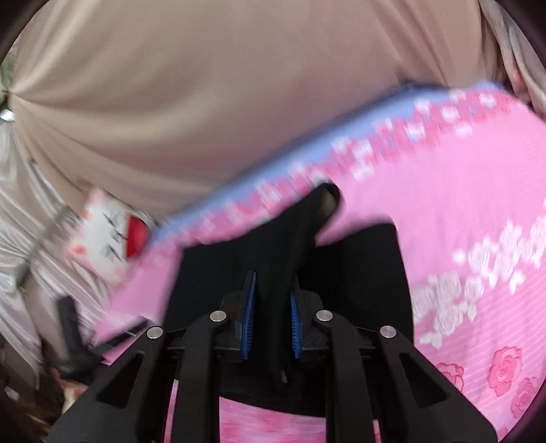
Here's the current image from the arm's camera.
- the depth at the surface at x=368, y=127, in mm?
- 363 mm
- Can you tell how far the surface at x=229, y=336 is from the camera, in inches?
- 2.8 in
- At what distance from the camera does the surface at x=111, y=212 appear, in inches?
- 26.0 in
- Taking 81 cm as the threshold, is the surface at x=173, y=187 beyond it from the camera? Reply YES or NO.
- NO
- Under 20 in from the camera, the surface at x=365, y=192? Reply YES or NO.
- YES
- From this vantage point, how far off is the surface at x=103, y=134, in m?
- 0.381 m
